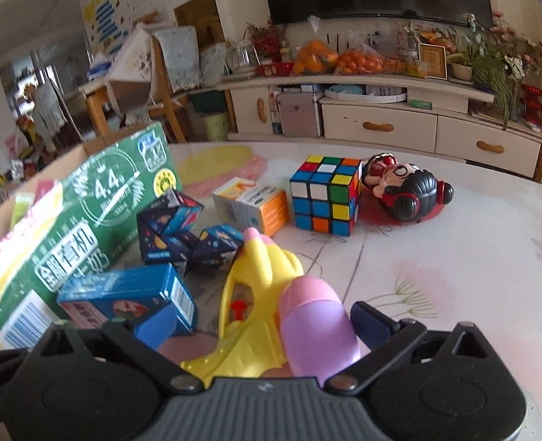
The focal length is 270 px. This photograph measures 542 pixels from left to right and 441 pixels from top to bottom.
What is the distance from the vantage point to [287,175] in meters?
0.33

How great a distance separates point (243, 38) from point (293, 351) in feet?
5.57

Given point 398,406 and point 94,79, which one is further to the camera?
point 94,79

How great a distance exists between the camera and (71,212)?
0.623 feet

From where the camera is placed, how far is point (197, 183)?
1.160 ft

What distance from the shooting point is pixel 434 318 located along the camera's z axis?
5.62 inches

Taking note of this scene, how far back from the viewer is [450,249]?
0.608ft

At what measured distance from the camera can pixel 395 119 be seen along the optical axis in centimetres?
100.0

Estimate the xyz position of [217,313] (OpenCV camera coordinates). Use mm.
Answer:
(-38, 65, 179)

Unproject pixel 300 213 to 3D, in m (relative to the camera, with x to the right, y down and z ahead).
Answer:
(0.025, -0.006, 0.227)

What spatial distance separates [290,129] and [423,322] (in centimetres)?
124.9

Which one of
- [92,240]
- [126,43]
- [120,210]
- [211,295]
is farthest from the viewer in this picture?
[126,43]

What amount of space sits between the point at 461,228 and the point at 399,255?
0.08 m

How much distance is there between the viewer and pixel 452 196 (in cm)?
18.9

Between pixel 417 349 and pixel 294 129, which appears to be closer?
pixel 417 349

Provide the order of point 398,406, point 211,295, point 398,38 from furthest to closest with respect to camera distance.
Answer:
1. point 398,38
2. point 211,295
3. point 398,406

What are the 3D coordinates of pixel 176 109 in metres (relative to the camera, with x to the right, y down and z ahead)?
(-0.578, -0.699, 1.496)

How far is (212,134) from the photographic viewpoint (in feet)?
5.24

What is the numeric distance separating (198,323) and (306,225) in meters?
0.12

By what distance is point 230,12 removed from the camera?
127.4 centimetres

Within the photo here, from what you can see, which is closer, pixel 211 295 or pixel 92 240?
pixel 211 295

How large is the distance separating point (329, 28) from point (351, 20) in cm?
12.6

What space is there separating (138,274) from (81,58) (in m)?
5.89
